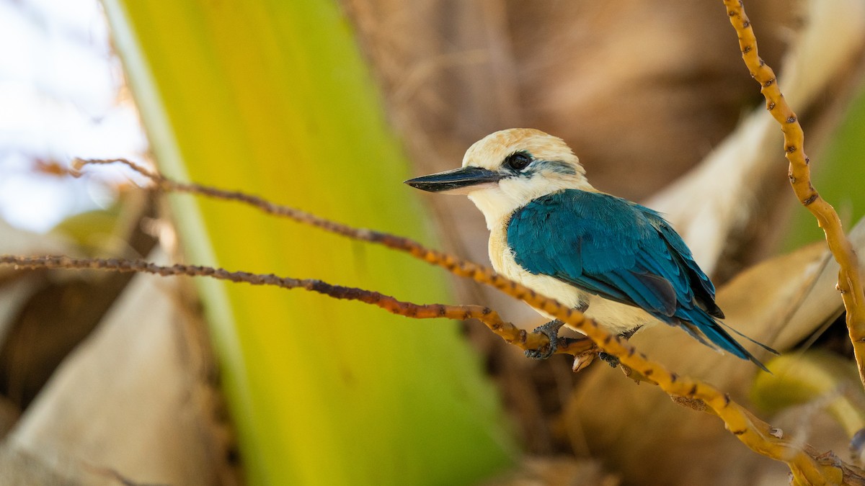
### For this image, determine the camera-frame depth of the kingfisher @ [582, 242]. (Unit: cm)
It's roughly 54.9 centimeters from the lens.

